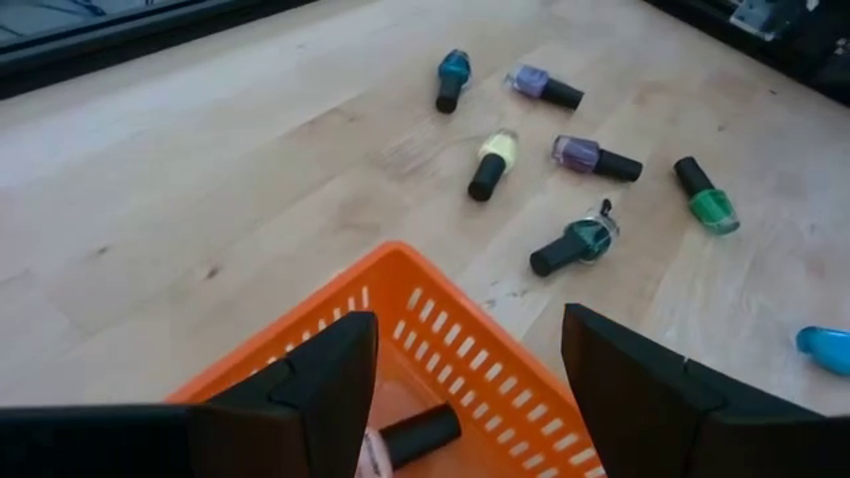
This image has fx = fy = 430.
<question>by how far is the basket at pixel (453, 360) above or below the gripper axis in the wrist cam image
(in centimetres) Answer in JSON. Use signs: + is down.</question>
<answer>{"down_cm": 5.1}</answer>
<question>Shift needed to aim at the purple nail polish bottle at pixel (529, 80), excluding any forward motion, in centimetres? Answer in JSON. Use signs: + is right and down.</question>
<answer>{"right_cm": 6.9, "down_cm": -6.1}</answer>
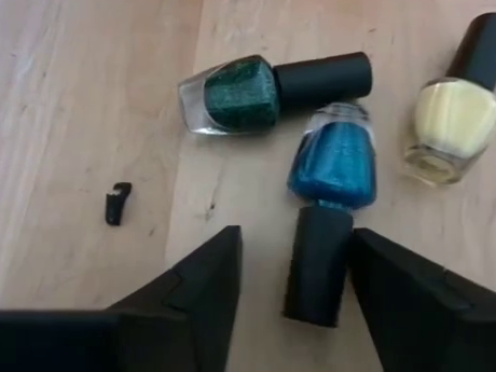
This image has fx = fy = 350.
<question>by how far is the small nail polish bottle at pixel (237, 96) above or below the gripper axis in the wrist cam image
(in centimetres) Answer in JSON. Positive means down.</question>
<answer>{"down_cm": -4.3}</answer>
<question>Shift needed to aim at the black cap at pixel (484, 47), excluding any forward motion, in centimetres? Answer in JSON. Positive means right and down.</question>
<answer>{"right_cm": 5.8, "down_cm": -5.6}</answer>
